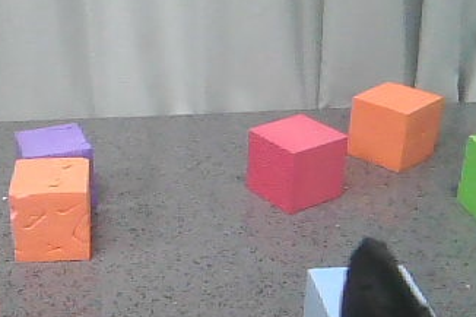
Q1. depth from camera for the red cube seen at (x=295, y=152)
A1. 59.4 cm.

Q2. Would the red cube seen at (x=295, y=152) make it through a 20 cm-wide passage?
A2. Yes.

